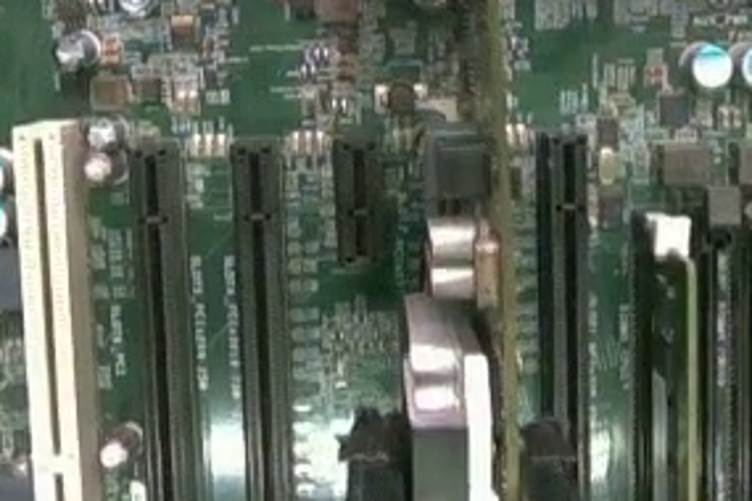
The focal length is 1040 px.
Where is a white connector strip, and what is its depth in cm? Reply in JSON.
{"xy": [48, 143], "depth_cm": 19.8}
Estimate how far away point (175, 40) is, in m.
0.210
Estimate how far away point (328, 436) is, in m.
0.216
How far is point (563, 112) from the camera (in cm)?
21.2
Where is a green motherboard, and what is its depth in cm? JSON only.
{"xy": [278, 77], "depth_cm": 21.1}
